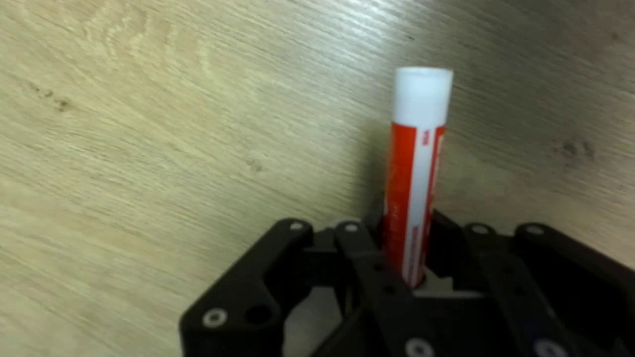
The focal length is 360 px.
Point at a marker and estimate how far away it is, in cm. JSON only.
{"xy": [422, 82], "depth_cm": 11.3}
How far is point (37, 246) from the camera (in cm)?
24.1
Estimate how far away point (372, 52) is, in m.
0.203
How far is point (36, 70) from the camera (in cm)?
21.7
